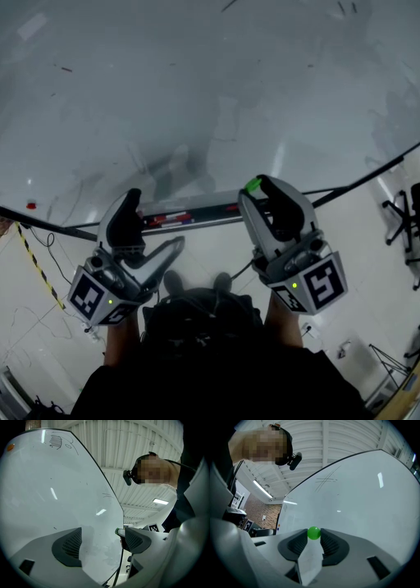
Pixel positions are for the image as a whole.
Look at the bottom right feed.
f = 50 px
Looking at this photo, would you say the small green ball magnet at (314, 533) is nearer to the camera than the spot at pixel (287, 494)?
Yes
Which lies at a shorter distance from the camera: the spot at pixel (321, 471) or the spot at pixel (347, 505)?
The spot at pixel (347, 505)
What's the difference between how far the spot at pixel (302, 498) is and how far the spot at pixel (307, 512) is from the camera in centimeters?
Roughly 8.0 centimetres
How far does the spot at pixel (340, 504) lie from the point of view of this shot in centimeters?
Roughly 17.5 centimetres
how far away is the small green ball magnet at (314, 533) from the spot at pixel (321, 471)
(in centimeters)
Roughly 40.9 centimetres
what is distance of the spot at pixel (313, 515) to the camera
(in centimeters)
Roughly 22.7 centimetres
